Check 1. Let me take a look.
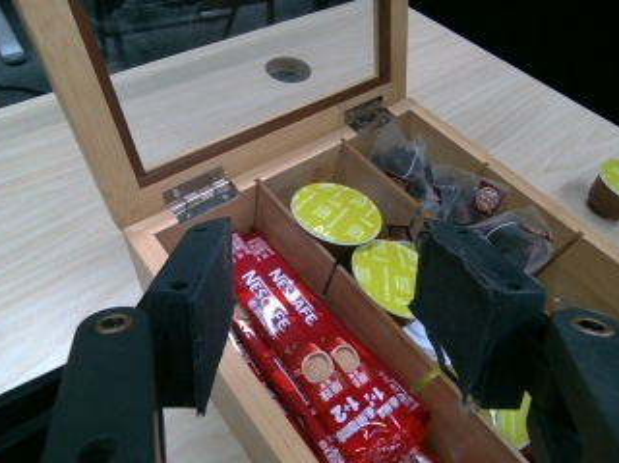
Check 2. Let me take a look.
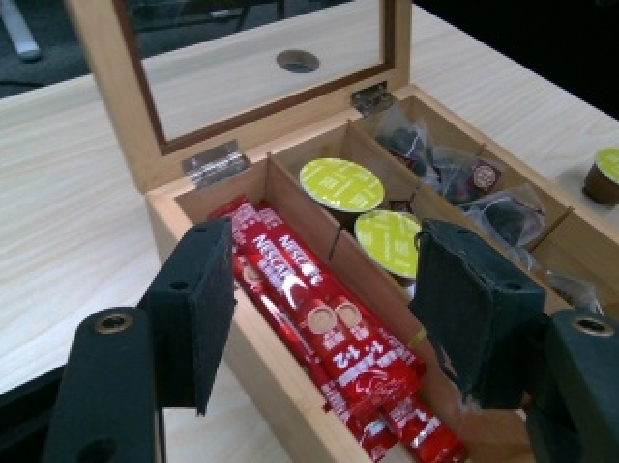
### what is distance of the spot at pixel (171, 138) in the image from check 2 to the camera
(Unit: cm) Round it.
Roughly 24 cm.

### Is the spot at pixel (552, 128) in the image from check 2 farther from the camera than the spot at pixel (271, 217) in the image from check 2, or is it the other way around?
The spot at pixel (552, 128) in the image from check 2 is farther.

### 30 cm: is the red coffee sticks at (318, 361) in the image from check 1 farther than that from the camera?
no

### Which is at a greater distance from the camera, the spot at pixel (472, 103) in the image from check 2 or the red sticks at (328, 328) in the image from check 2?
Looks like the spot at pixel (472, 103) in the image from check 2.

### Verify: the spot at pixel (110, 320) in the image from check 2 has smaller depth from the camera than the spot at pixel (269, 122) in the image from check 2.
yes

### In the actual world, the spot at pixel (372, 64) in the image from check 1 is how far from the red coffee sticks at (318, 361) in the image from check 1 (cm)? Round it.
I get 21 cm.

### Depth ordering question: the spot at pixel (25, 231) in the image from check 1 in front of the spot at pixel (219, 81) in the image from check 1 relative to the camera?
no

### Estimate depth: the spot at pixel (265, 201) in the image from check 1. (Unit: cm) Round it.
I'd say 25 cm.

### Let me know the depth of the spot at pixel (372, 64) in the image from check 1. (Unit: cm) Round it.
I'd say 30 cm.

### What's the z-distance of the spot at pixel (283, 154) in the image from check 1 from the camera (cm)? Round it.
Close to 26 cm.

